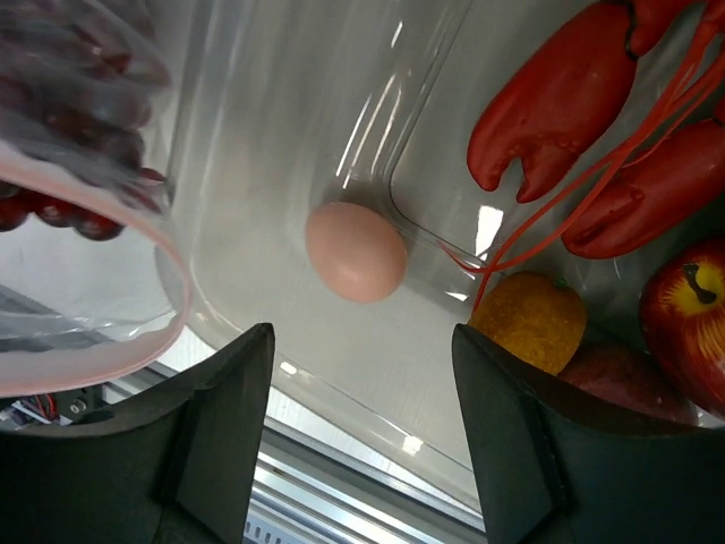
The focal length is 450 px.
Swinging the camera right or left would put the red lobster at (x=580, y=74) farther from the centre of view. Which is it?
left

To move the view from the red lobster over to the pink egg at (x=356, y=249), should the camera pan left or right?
left

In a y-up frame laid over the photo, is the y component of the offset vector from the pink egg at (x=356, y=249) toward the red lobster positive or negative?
positive

